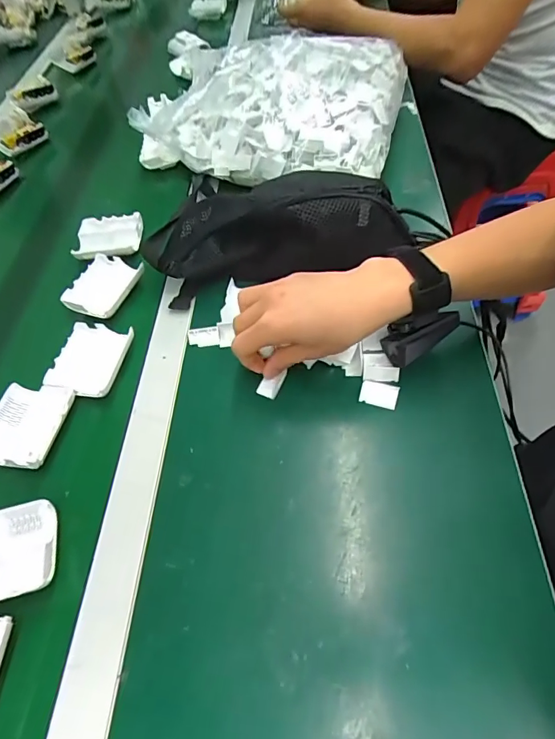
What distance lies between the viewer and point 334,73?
0.58 meters

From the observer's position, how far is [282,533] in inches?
13.96

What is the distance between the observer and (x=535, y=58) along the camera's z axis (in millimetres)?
764

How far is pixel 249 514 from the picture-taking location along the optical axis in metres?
0.36

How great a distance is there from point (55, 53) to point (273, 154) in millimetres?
691

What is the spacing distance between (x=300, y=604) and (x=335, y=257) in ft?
1.09

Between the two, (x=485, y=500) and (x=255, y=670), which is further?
(x=485, y=500)

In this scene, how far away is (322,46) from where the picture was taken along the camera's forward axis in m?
0.61

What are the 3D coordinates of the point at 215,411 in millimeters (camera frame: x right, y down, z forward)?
(-59, 40, 425)

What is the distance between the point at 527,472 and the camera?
0.42 meters

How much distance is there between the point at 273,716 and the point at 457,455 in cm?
24.6

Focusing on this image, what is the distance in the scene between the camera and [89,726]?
0.29m

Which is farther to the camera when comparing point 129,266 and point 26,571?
point 129,266

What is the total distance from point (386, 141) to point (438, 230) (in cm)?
17.8

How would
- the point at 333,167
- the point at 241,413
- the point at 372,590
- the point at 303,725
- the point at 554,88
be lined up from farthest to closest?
the point at 554,88 → the point at 333,167 → the point at 241,413 → the point at 372,590 → the point at 303,725

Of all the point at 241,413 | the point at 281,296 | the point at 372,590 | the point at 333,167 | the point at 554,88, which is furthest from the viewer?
the point at 554,88

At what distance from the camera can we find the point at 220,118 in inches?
24.43

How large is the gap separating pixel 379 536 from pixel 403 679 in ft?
0.30

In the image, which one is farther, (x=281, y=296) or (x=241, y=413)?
(x=241, y=413)

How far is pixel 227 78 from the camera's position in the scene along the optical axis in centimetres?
61.9

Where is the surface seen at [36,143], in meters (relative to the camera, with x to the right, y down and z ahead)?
(-0.406, -0.380, 0.753)

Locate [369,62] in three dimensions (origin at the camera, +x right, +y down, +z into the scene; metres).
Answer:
(0.122, -0.409, 0.594)

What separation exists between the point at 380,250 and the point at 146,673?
1.400 feet
